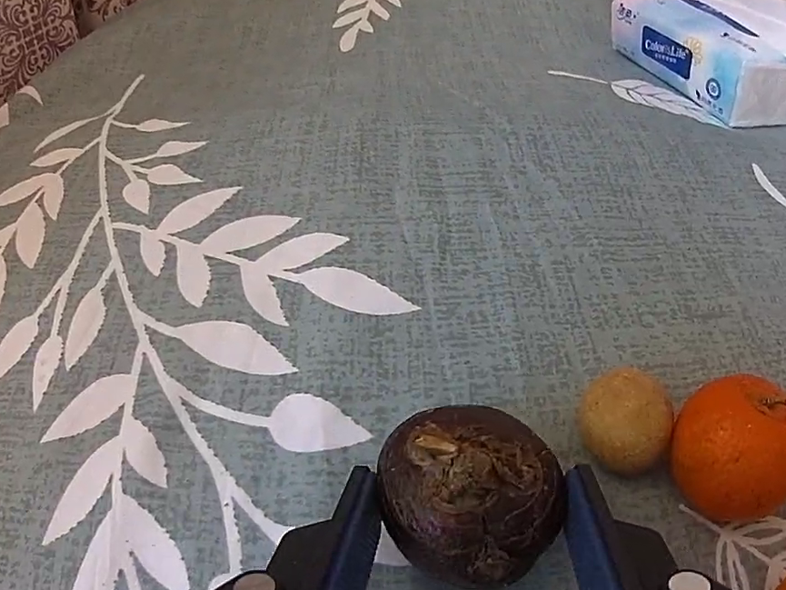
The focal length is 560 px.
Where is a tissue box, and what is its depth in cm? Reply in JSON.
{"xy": [681, 38], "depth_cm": 28.2}
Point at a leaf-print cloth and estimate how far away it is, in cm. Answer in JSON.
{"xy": [125, 346], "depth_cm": 16.0}
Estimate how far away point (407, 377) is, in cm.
16.1
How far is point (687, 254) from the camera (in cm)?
20.6
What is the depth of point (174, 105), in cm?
26.3
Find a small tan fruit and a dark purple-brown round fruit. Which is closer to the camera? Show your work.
Small tan fruit: at (625, 412), depth ≈ 13.4 cm
Dark purple-brown round fruit: at (474, 498), depth ≈ 10.6 cm
Depths: 10.6 < 13.4
Answer: dark purple-brown round fruit
